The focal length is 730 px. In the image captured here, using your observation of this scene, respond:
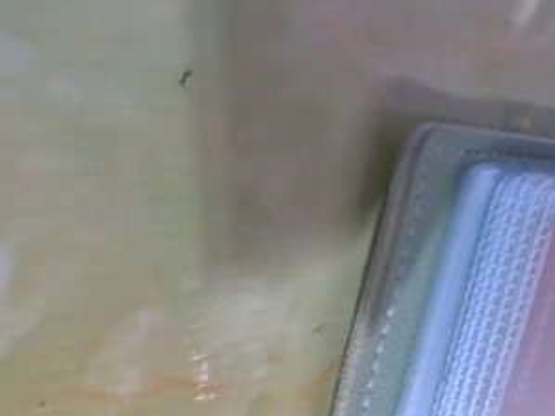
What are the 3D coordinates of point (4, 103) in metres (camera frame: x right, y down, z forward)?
(-0.026, -0.010, 0.071)

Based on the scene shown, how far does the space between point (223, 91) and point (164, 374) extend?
3.6 cm

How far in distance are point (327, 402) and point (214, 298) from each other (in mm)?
32

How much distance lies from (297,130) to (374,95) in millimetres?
13

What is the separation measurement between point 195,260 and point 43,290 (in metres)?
0.019

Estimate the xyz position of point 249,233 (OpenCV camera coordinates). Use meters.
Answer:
(-0.003, 0.003, 0.093)

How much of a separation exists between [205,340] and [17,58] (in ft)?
0.139

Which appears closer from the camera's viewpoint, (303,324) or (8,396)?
(8,396)

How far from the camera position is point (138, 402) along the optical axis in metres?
0.091

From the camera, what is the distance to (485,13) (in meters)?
0.108

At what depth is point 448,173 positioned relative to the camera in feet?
0.352

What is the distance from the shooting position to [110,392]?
0.088 m

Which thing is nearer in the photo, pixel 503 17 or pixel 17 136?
pixel 17 136

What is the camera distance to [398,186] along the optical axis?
105 millimetres

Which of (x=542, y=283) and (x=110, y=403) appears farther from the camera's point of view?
(x=542, y=283)

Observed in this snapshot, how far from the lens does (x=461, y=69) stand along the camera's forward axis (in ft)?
0.354

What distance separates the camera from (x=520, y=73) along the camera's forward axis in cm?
11.7

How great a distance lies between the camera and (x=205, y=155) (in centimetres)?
8.6

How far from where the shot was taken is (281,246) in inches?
3.84

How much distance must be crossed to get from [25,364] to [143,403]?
1.7cm

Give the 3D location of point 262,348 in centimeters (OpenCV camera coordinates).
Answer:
(-0.2, 1.9, 10.1)
